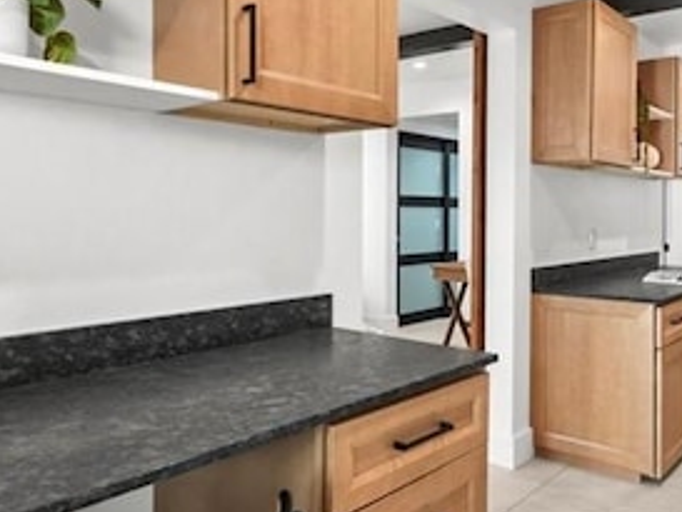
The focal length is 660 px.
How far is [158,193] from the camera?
1.76m

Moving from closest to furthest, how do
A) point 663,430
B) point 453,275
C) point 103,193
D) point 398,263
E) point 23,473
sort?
point 23,473 → point 103,193 → point 663,430 → point 453,275 → point 398,263

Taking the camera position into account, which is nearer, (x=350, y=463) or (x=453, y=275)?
(x=350, y=463)

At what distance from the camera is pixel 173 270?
180 cm

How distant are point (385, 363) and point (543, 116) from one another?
201cm

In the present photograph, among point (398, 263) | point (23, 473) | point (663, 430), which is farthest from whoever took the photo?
point (398, 263)

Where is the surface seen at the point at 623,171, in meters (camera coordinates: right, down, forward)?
(1.62, -0.49, 3.53)

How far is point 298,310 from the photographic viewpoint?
2.05 m

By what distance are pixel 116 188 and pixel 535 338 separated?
2.26 metres

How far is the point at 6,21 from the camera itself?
1.31 metres

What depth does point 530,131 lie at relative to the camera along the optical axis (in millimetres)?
3176

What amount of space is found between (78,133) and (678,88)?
3.46 metres

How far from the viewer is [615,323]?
2.93 m

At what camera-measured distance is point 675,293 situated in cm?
296

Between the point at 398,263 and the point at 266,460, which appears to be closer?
the point at 266,460

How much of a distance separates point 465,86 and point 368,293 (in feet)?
8.52

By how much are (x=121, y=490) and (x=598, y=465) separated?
103 inches

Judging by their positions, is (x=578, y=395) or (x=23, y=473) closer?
(x=23, y=473)

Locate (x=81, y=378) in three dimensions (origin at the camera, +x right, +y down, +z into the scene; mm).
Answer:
(-541, 261, 1602)

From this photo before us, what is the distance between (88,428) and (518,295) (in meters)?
2.29

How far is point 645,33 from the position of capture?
13.5ft

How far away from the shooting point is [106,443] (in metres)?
1.18

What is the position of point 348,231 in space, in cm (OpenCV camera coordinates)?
(4, -9, 217)
